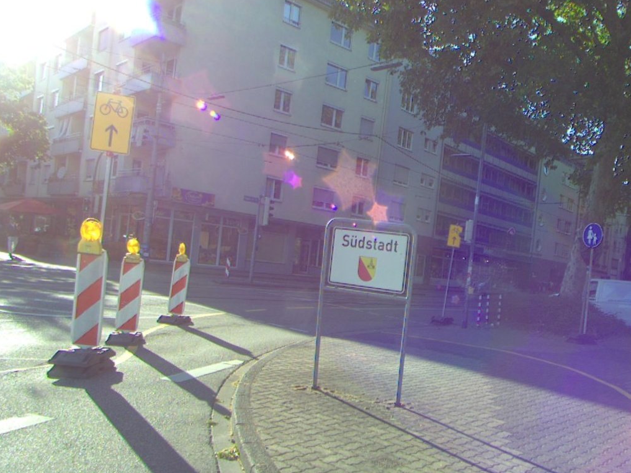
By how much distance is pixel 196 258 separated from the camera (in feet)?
122

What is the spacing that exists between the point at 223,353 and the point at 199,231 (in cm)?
2866

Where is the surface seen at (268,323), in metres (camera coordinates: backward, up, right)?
(-14.00, -1.88, -1.01)

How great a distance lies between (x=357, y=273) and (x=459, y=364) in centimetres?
379

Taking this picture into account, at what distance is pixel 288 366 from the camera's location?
26.4ft

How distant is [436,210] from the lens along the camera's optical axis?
51.0m

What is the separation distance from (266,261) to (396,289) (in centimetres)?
3488

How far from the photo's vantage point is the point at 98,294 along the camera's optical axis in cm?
706

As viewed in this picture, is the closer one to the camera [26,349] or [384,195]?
[26,349]

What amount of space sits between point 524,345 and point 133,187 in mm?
26950

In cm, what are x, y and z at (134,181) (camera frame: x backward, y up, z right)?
(-3562, 283, -961)

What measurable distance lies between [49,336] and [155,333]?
1.77 metres

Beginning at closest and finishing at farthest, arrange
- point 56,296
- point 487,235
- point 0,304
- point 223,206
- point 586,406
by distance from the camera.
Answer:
point 586,406 < point 0,304 < point 56,296 < point 223,206 < point 487,235

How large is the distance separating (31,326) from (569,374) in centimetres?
839

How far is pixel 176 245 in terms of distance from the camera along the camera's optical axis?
42.3 metres

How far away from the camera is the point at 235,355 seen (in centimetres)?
910

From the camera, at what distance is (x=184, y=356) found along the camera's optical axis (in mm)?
8713

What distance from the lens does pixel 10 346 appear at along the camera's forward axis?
27.5ft

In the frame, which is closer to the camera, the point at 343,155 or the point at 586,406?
the point at 586,406

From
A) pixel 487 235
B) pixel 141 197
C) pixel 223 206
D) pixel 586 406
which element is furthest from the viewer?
pixel 487 235

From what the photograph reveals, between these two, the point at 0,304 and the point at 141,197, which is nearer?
the point at 0,304

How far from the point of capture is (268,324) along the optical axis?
1364 cm

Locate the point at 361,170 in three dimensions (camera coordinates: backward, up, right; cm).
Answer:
(-4454, 459, 339)
